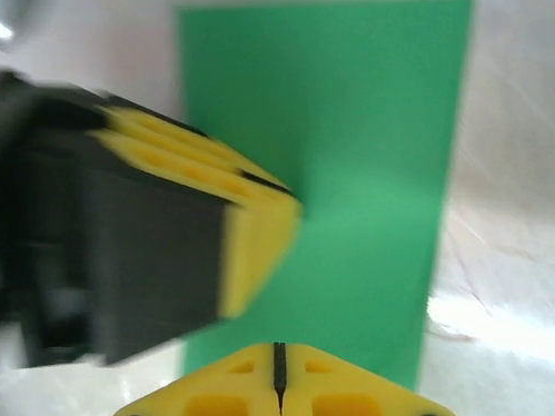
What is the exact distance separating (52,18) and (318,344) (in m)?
0.177

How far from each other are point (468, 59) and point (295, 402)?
3.57 inches

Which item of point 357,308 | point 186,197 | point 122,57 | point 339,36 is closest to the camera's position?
point 186,197

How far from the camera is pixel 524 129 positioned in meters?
0.107

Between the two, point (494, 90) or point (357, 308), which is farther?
point (357, 308)

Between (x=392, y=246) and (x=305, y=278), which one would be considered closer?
(x=392, y=246)

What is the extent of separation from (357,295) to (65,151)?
9.8cm

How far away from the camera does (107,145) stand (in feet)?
0.340

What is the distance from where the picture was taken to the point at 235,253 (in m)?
0.113

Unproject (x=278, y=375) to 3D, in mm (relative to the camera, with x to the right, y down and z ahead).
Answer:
(0, 29, 75)

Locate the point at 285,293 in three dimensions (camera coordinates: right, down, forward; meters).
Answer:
(0.003, 0.032, 0.162)

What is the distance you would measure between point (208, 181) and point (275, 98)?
42 mm

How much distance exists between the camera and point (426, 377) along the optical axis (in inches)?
5.55

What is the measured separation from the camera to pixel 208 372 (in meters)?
0.077

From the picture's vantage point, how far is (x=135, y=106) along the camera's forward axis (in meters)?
0.144

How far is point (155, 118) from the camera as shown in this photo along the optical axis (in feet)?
0.465

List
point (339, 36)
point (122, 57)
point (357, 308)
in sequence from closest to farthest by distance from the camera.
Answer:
point (339, 36)
point (357, 308)
point (122, 57)

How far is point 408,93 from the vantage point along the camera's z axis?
11.9 cm

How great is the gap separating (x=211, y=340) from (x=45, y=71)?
0.481 feet

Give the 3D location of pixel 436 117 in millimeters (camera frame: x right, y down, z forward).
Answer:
(42, -24, 116)

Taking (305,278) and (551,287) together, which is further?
(305,278)

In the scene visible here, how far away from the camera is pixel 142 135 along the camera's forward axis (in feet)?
0.404

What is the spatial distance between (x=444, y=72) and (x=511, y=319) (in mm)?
70
